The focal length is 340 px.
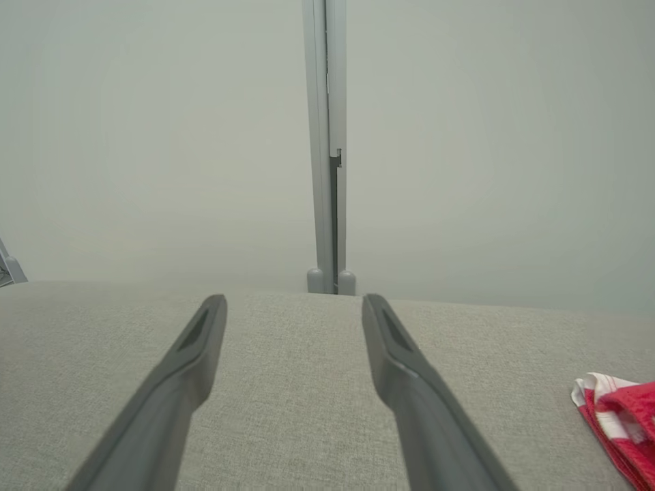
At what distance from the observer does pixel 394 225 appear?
28.16 inches

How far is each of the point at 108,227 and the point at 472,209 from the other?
0.87 metres

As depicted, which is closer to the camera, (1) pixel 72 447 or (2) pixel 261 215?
(1) pixel 72 447

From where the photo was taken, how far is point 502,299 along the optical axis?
0.74 m

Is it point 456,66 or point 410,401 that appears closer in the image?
point 410,401

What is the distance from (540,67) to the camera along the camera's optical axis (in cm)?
57.1

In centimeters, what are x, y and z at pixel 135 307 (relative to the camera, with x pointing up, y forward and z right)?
(-8.4, 42.3, -26.1)

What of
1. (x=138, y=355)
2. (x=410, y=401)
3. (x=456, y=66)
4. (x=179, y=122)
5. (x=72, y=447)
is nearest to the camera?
(x=410, y=401)

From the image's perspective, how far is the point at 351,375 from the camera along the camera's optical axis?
0.30 metres

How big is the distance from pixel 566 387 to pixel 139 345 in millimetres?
412

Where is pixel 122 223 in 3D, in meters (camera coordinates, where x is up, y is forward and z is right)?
(0.059, 0.822, -0.533)

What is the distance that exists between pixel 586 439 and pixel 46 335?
542 mm

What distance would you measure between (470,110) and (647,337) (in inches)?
16.22

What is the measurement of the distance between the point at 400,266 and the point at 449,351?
1.380ft

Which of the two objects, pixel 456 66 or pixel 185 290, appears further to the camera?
pixel 456 66

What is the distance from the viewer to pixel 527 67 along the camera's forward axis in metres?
0.57

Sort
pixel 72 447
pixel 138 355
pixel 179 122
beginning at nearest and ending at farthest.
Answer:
pixel 72 447, pixel 138 355, pixel 179 122

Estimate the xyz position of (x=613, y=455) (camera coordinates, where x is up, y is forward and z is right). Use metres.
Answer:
(-0.143, 0.232, 0.195)

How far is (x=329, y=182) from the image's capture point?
0.71 meters

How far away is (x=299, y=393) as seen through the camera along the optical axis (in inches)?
10.96

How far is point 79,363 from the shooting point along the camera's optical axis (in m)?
0.31

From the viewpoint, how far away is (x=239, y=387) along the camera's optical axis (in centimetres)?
28.4

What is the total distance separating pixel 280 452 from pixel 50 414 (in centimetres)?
20.9
